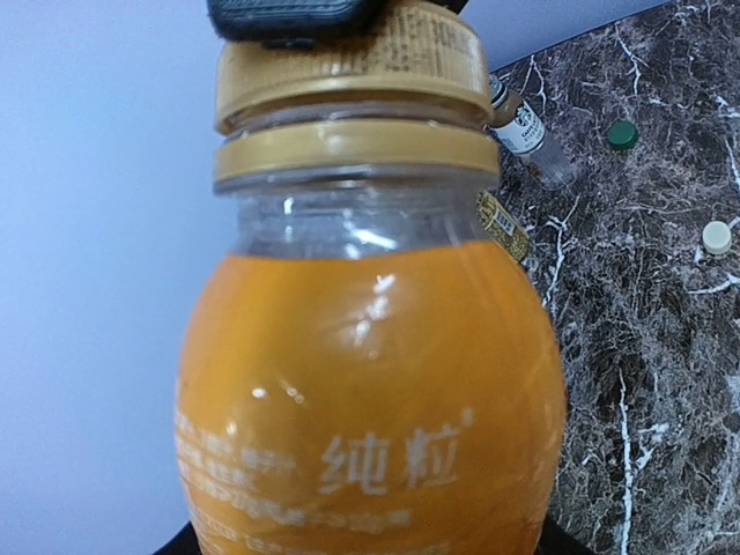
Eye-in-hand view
> am i right that the point at (185, 171) is further from camera than the point at (487, 35)
(yes/no)
no
> am i right that the point at (201, 419) is further from camera than the point at (618, 293)
(yes/no)
no
> am i right that the point at (468, 385) is further from camera than the point at (100, 87)
(yes/no)
no
> What is the distance between the camera and the point at (169, 380) (centimetres)?
53.1
> Distance from the point at (468, 385) to the point at (487, 35) (centimetres)?
84.4
